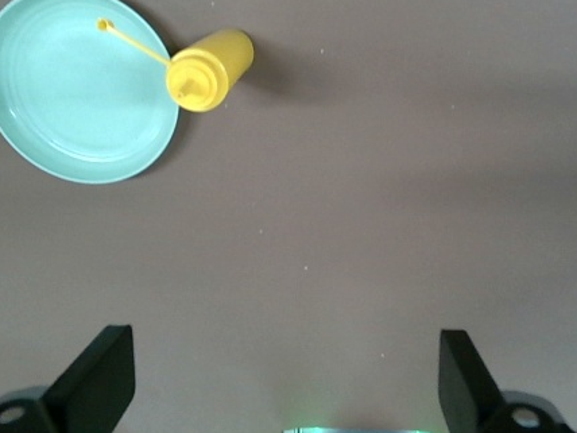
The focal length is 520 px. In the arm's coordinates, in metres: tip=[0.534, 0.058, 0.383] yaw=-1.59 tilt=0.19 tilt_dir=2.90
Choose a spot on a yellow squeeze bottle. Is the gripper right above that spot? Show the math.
Yellow squeeze bottle: at (204, 70)
Spot straight below the gripper: (326, 97)
Error right in the image ~ -0.084 m
Error up in the image ~ 0.050 m
Image right, in the arm's axes = (cos(yaw), sin(yaw)) = (cos(-1.59), sin(-1.59)) = (-0.019, -1.000)
Image up, in the arm's axes = (-sin(yaw), cos(yaw)) = (1.000, -0.019)
Move = error right * image right + error up * image up = -0.084 * (-0.019, -1.000) + 0.050 * (1.000, -0.019) = (0.052, 0.083) m
Target = tip + move = (0.534, 0.058) + (0.052, 0.083) = (0.586, 0.141) m
Length of the move = sqrt(0.052**2 + 0.083**2) = 0.098 m
Lined up (within 0.02 m)? 0.098 >= 0.02, so no
